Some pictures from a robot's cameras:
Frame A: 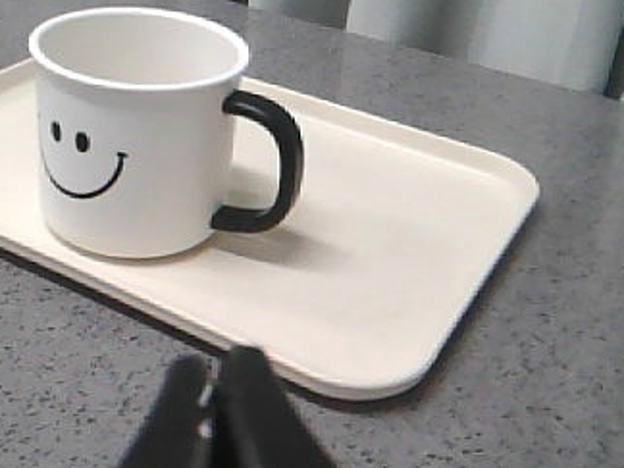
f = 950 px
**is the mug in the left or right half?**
left

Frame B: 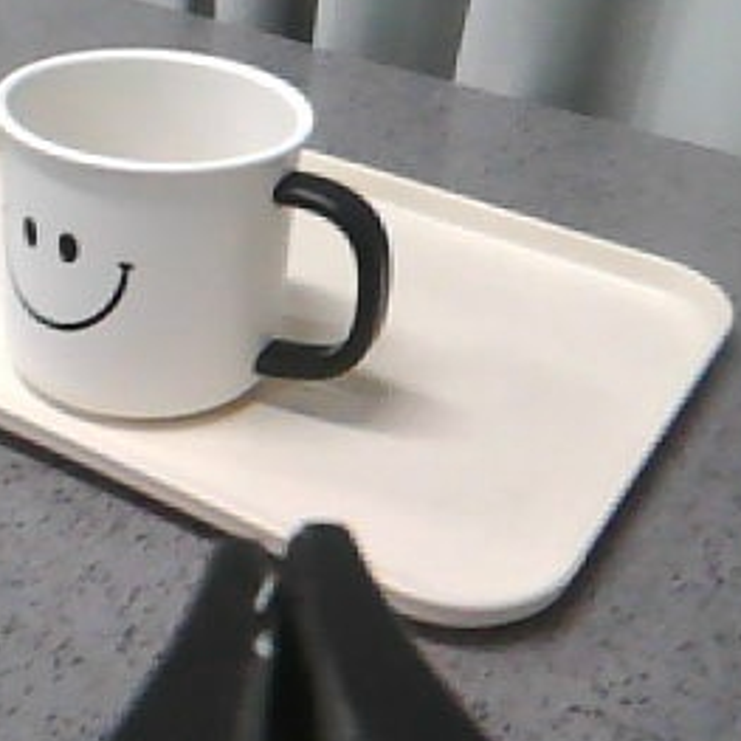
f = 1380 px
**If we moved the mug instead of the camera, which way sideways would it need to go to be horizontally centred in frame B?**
right

